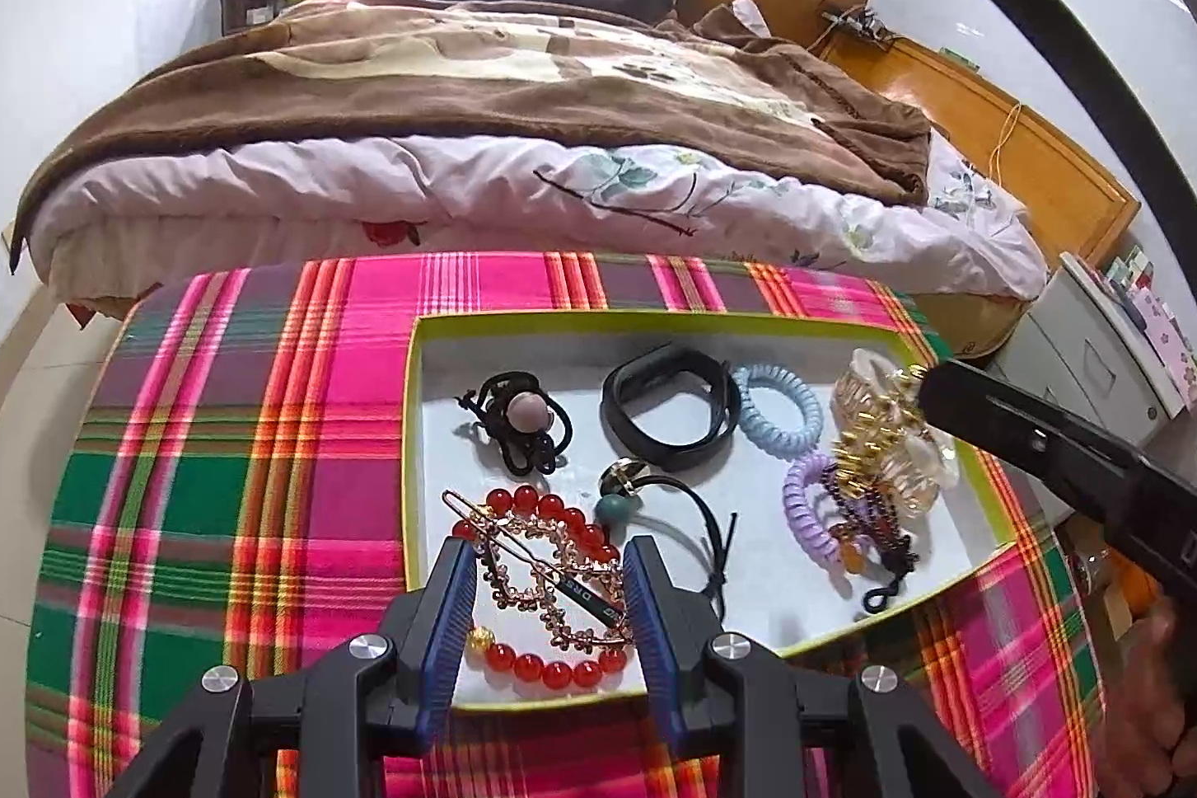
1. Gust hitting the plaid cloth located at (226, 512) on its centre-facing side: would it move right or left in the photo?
Left
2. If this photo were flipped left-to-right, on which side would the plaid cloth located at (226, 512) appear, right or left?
Right
